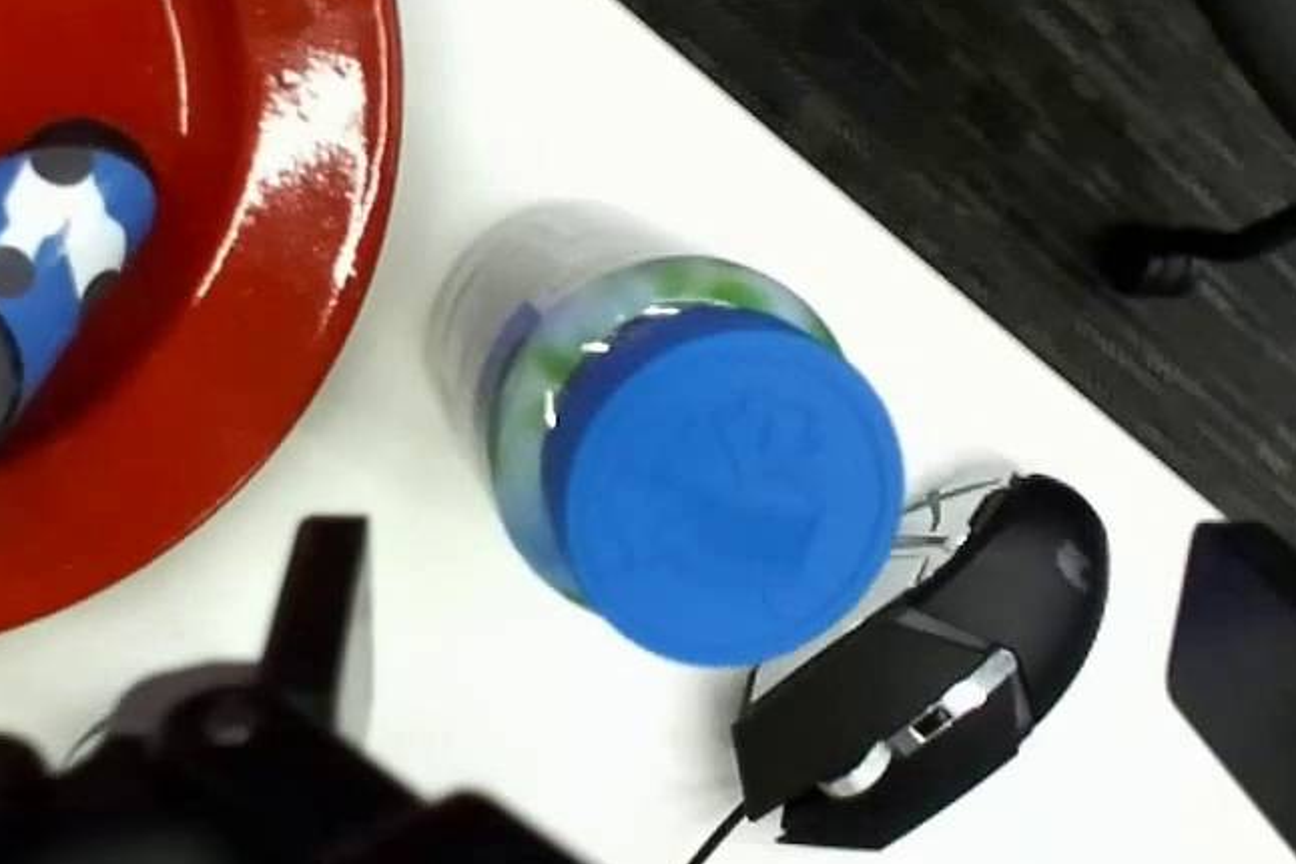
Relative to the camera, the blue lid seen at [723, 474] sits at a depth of 24.5 cm.
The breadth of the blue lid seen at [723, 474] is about 6.2 cm.
